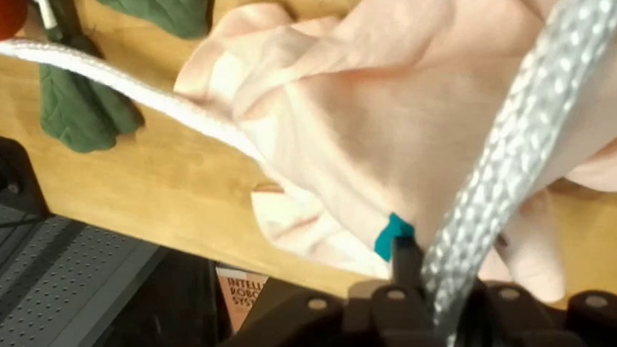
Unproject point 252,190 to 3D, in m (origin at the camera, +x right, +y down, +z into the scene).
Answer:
(-0.042, 0.013, 0.407)

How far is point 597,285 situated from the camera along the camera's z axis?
1.136 ft

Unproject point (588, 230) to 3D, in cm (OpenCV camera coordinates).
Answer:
(17.4, 3.5, 32.7)

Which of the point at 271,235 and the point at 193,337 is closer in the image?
the point at 271,235

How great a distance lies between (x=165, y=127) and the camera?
405 millimetres

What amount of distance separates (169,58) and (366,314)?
0.953 feet

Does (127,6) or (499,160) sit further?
(127,6)

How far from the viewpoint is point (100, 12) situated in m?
0.37

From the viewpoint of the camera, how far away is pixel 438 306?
0.458 feet

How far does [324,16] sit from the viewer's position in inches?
12.27

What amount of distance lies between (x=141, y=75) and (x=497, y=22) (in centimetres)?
25.8

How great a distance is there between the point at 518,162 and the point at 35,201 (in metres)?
0.49

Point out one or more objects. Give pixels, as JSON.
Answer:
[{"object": "thick white rope", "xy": [529, 112]}, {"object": "peach shirt", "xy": [393, 94]}]

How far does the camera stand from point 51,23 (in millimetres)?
315

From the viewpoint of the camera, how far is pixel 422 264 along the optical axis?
0.14 meters

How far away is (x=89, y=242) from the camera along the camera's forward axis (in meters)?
1.33

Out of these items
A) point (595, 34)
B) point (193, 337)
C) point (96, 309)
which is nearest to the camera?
point (595, 34)

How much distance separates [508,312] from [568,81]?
54mm
